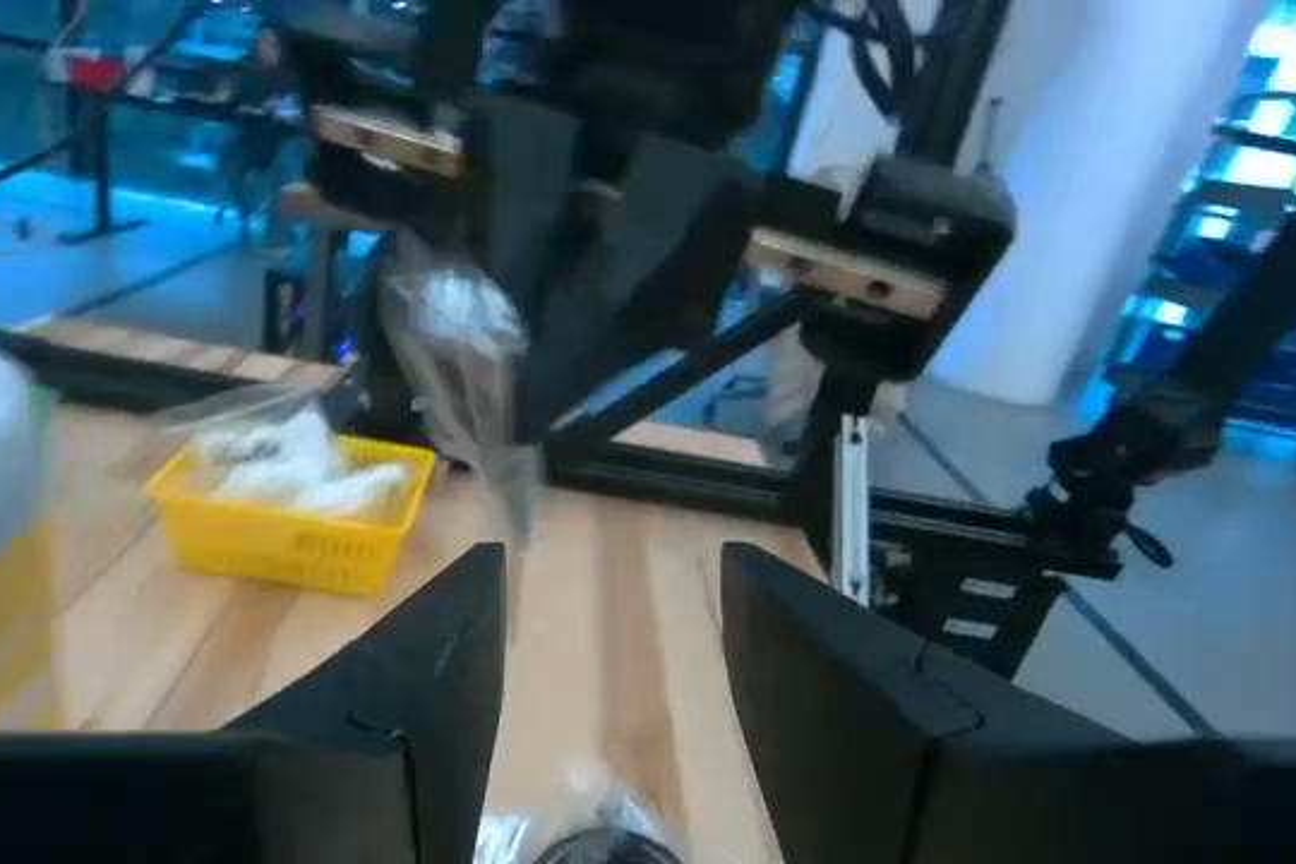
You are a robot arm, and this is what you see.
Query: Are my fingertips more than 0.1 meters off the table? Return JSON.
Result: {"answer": true}
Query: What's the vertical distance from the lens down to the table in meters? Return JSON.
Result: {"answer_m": 0.301}
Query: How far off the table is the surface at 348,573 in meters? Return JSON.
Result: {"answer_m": 0.021}
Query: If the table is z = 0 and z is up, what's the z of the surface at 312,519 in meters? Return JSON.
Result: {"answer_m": 0.055}
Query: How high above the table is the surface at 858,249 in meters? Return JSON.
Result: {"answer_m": 0.276}
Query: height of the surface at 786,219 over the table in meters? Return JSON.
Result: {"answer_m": 0.280}
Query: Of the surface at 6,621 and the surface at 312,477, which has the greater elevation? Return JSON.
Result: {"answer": "surface at 6,621"}
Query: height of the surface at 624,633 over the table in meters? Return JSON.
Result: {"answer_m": 0.000}
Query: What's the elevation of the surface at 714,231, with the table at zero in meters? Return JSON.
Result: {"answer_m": 0.276}
